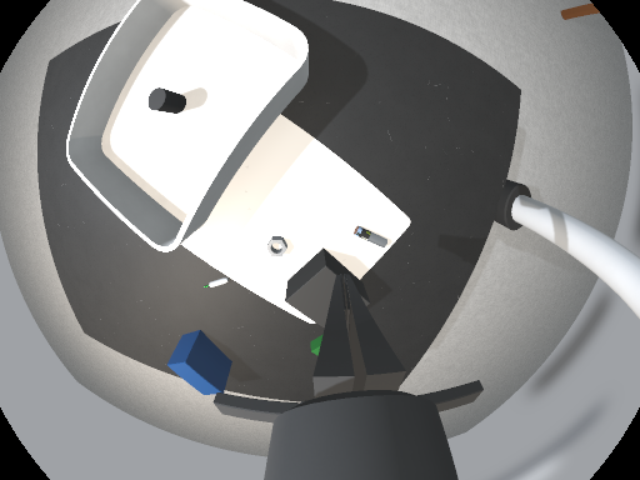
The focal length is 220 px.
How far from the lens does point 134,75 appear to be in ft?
0.643

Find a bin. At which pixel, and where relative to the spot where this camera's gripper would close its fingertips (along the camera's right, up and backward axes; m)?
(188,143), offset (-0.198, 0.165, -0.100)

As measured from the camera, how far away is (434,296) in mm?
382

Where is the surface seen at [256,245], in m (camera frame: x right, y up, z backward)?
(-0.093, -0.008, -0.322)

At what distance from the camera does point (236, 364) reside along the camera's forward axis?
43.8cm

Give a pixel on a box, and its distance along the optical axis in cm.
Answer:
(318, 286), 29.0 cm

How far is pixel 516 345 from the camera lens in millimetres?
1570

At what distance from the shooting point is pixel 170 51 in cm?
19.2

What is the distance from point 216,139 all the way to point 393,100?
241mm

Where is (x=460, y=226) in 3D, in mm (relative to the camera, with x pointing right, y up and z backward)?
(237, 22, -327)

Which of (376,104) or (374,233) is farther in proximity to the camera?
(374,233)

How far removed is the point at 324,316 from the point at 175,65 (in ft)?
1.415

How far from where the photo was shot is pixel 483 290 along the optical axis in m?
1.170

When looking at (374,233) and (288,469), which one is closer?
(288,469)

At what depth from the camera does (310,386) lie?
0.482 meters

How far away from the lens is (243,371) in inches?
17.76

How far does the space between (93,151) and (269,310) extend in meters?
0.425

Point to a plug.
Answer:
(218, 281)

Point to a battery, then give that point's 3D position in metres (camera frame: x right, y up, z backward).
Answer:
(370, 236), at (0.071, 0.004, -0.310)

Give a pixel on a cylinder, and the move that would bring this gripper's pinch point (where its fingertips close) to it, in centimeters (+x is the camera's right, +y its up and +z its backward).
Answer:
(166, 101), offset (-19.9, 19.6, -3.5)

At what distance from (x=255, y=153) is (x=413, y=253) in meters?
0.280

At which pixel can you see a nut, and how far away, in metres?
(275, 250), 0.321 metres

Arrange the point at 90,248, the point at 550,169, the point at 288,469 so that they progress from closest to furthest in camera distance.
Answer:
the point at 288,469 < the point at 90,248 < the point at 550,169
